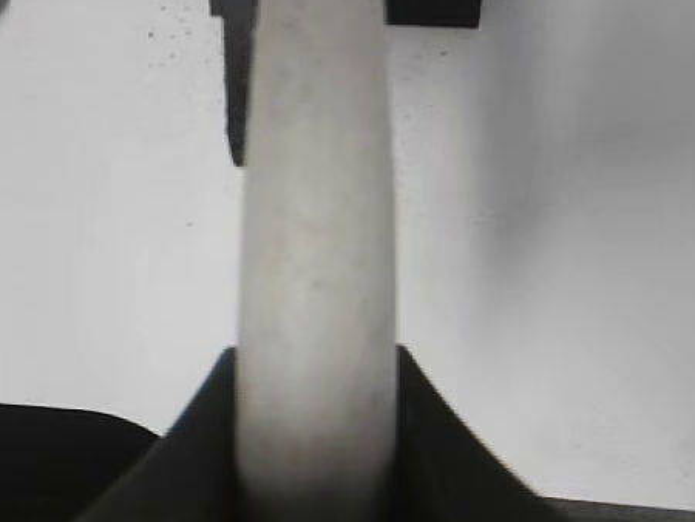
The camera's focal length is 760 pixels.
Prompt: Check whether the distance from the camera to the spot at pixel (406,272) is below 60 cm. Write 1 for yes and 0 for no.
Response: 1

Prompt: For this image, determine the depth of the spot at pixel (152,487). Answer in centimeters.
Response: 7.9 cm.

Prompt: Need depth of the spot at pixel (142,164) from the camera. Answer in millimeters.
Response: 250 mm.

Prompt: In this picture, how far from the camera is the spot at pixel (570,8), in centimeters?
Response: 21.6 cm.

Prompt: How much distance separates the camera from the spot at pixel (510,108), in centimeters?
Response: 23.3 cm.

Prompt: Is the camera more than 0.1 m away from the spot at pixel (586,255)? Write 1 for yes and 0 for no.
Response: 1

